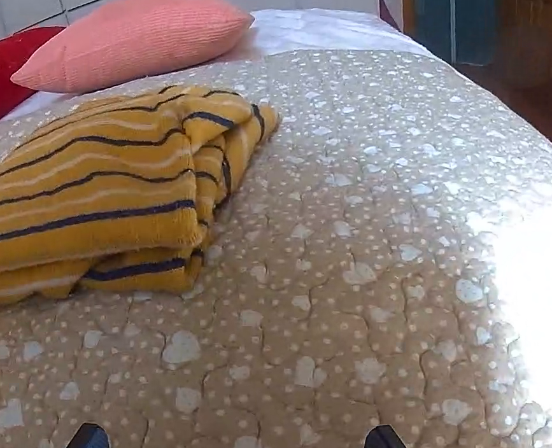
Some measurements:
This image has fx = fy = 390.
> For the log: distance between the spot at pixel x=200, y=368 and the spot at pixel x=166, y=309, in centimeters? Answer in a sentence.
The Euclidean distance from the spot at pixel x=200, y=368 to the spot at pixel x=166, y=309 measures 4.4 centimeters.
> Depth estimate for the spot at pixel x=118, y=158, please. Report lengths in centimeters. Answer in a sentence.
Along the camera's viewing axis, the spot at pixel x=118, y=158 is 22.2 centimeters out.
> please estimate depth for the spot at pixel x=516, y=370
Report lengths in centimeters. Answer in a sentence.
From where the picture was taken, the spot at pixel x=516, y=370 is about 14.9 centimeters away.
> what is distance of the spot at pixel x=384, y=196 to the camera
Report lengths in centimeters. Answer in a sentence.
The estimated depth of the spot at pixel x=384, y=196 from the camera is 26.2 centimeters.
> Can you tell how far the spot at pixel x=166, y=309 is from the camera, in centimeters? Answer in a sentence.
The depth of the spot at pixel x=166, y=309 is 19.4 centimeters.
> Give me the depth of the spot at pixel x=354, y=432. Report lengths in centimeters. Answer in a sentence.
The spot at pixel x=354, y=432 lies at roughly 13.4 centimeters from the camera.
